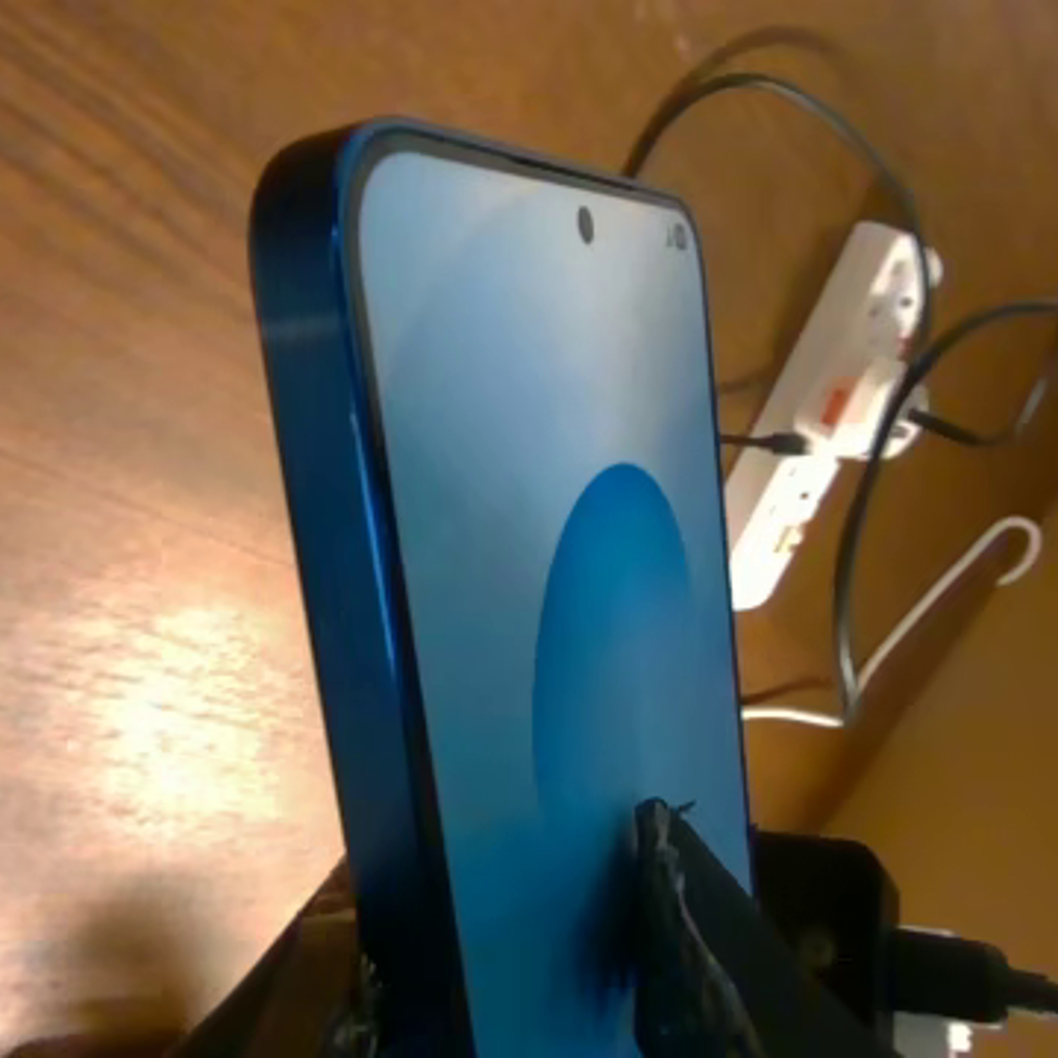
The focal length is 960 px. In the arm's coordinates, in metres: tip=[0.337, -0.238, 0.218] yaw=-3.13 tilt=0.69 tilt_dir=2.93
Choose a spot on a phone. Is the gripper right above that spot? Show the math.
Phone: at (483, 298)
Spot straight below the gripper: (530, 868)
Gap right in the picture: about 0.011 m (measured parallel to the ground, though from here the point appears left of the landing spot)
Gap up in the picture: about 0.051 m
Picture right, in the arm's axes = (cos(yaw), sin(yaw)) = (cos(-3.13), sin(-3.13)) = (-1.000, -0.012)
Picture up, in the arm's axes = (-sin(yaw), cos(yaw)) = (0.012, -1.000)
Move = gap right * picture right + gap up * picture up = 0.011 * (-1.000, -0.012) + 0.051 * (0.012, -1.000) = (-0.010, -0.051) m
Goal = tip + move = (0.337, -0.238) + (-0.010, -0.051) = (0.327, -0.289) m
Distance to move = sqrt((-0.010)^2 + (-0.051)^2) = 0.052 m
Lined up (within 0.02 m)? 0.052 >= 0.02, so no
